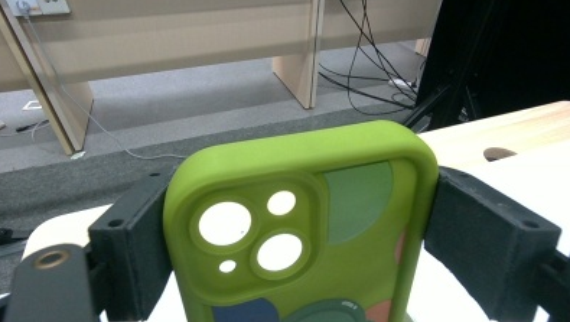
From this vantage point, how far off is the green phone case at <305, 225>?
8.4 cm.
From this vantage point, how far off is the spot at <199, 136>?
156.9 cm.
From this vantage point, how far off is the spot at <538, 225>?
6.7 cm.
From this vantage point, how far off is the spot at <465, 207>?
8.0 cm.
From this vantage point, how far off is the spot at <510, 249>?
6.8 cm.
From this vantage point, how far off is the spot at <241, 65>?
225.0 cm.
